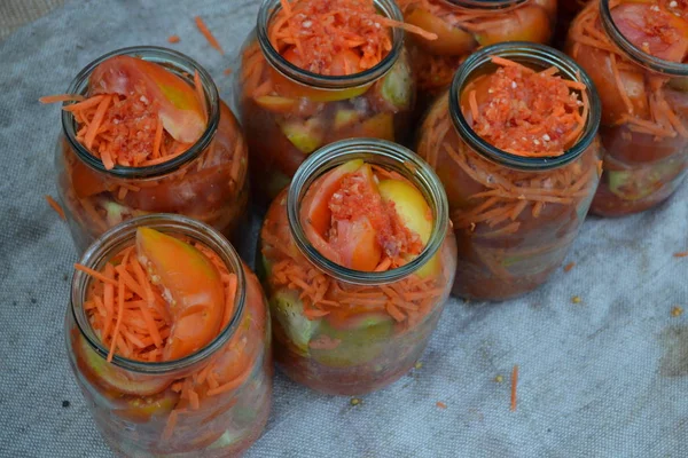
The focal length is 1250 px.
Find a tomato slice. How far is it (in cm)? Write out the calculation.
Pixel: (184, 290)
Edges: (156, 230), (205, 345)
Span in the image = √((205 − 156)² + (345 − 230)²) = 125 px
True span ≈ 6.0 cm
Distance = focal length × true span / span in the image = 1250 × 6.0 / 125 = 60.0 cm
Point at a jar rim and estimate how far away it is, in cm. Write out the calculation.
Pixel: (123, 241)
Edges: (70, 300), (242, 270)
Span in the image = √((242 − 70)² + (300 − 270)²) = 175 px
True span ≈ 8.7 cm
Distance = focal length × true span / span in the image = 1250 × 8.7 / 175 = 62.1 cm
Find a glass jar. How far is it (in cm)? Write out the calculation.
Pixel: (348, 292)
Edges: (338, 393), (370, 139)
Span in the image = √((370 − 338)² + (393 − 139)²) = 256 px
True span ≈ 13.5 cm
Distance = focal length × true span / span in the image = 1250 × 13.5 / 256 = 65.9 cm
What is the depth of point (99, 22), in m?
0.853
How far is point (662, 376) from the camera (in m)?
0.754
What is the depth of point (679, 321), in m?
0.774
